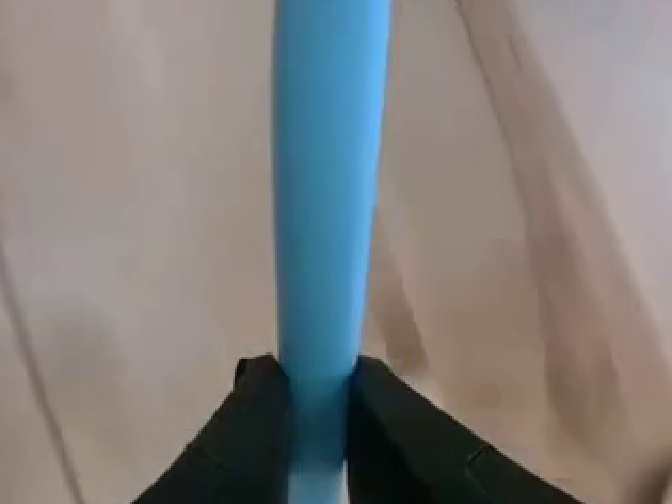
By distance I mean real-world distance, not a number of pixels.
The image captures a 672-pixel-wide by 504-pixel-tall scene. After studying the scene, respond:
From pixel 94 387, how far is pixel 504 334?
0.096 m

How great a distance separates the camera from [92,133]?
0.153m

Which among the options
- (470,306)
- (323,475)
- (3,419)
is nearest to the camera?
(323,475)

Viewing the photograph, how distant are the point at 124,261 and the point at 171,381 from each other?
2.9cm

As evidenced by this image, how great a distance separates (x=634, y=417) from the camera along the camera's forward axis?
175mm

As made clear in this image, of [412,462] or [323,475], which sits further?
[323,475]

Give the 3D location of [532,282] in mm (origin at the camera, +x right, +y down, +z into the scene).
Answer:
(46, 8, 172)

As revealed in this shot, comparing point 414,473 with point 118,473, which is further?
point 118,473

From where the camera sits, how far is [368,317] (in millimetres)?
163

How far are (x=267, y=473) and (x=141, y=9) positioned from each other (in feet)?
0.403

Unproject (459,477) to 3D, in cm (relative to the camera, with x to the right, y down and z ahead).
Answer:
(1.2, 2.2, 6.9)

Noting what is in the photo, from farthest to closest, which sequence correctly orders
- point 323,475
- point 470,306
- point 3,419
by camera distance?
1. point 470,306
2. point 3,419
3. point 323,475

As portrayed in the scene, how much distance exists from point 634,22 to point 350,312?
128 millimetres

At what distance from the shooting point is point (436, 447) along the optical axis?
0.247ft

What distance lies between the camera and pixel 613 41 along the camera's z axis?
0.179m

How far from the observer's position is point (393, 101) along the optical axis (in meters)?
0.167

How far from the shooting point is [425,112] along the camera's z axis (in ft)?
0.553

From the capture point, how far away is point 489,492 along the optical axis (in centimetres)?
6.6

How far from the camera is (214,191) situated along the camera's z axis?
157 millimetres

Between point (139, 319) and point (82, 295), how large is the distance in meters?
0.014

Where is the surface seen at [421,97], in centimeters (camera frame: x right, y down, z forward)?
(2.0, -3.6, 16.8)

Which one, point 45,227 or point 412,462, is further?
point 45,227
